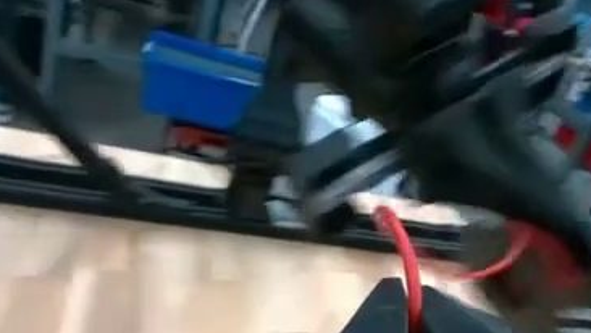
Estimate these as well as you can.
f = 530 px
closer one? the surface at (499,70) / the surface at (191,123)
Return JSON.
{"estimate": "surface at (499,70)"}
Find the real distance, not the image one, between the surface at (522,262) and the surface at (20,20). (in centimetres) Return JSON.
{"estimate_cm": 240.9}
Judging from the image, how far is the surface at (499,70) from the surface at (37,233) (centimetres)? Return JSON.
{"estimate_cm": 47.5}
